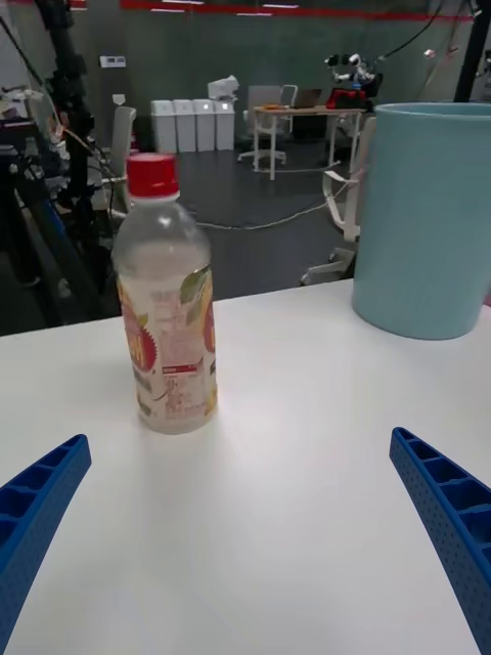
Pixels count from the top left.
<question>I need the width of the bottle at (x=165, y=308). A rough figure will do.</question>
<answer>around 65 mm</answer>
<question>Estimate the camera's range to the bottle at (x=165, y=308). A rough figure will do.</question>
<answer>around 267 mm</answer>
<question>Longest visible extent of the bottle at (x=165, y=308)? A rough figure will do.</question>
<answer>around 205 mm</answer>
